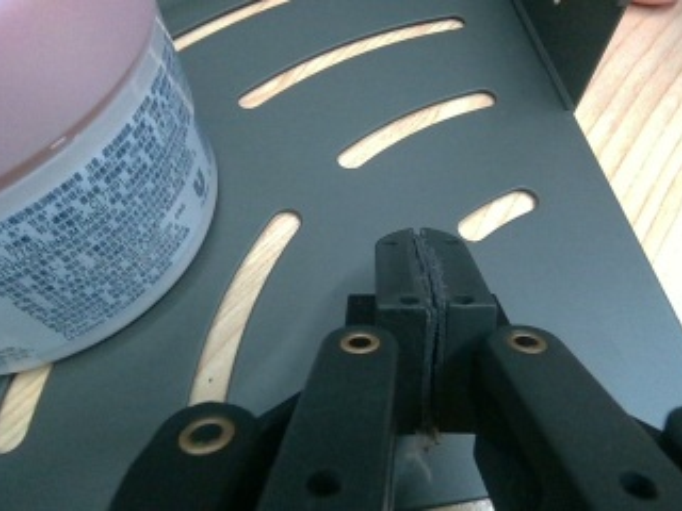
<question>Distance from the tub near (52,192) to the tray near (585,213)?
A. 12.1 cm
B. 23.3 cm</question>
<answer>A. 12.1 cm</answer>
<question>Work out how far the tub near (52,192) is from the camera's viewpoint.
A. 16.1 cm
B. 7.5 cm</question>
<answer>B. 7.5 cm</answer>
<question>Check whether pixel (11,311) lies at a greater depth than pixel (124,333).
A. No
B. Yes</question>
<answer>A. No</answer>
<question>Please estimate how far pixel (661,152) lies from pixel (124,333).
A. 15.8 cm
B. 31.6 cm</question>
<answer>A. 15.8 cm</answer>
